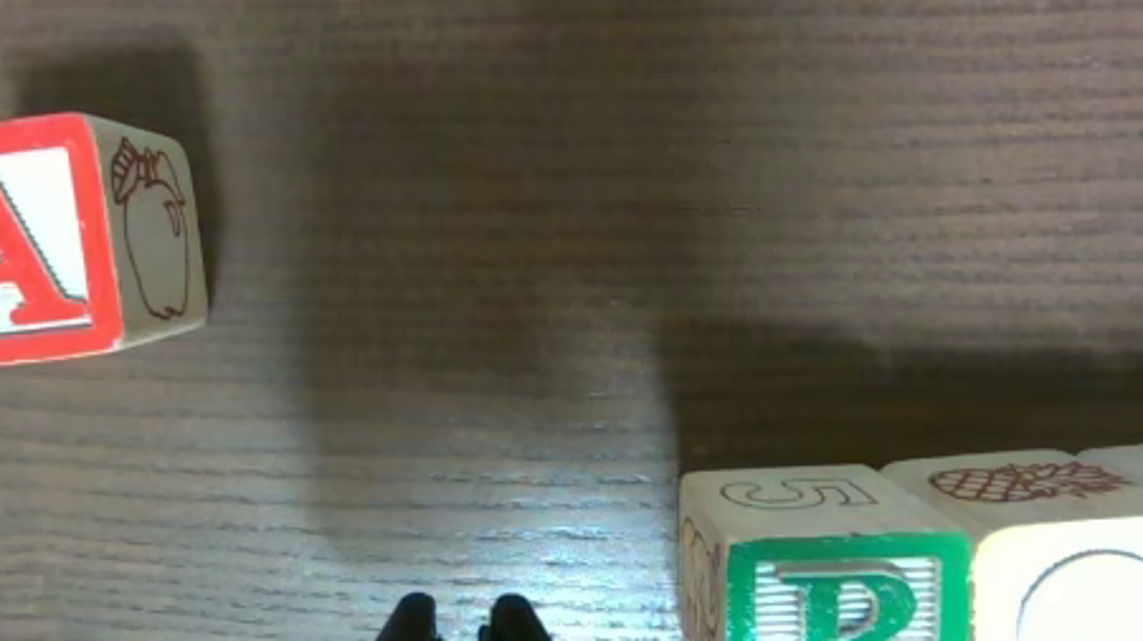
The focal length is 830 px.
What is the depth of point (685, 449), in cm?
13.1
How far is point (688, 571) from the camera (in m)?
0.12
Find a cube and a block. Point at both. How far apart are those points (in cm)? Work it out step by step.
Cube: at (822, 563), depth ≈ 10.1 cm
Block: at (39, 226), depth ≈ 10.2 cm
Difference across the image ≈ 10.6 cm
Depth difference = 10.2 - 10.1 = 0.1 cm
Distance = √(difference across the image² + depth difference²) = √(10.6² + 0.1²) = 10.6 cm
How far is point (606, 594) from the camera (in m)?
0.14
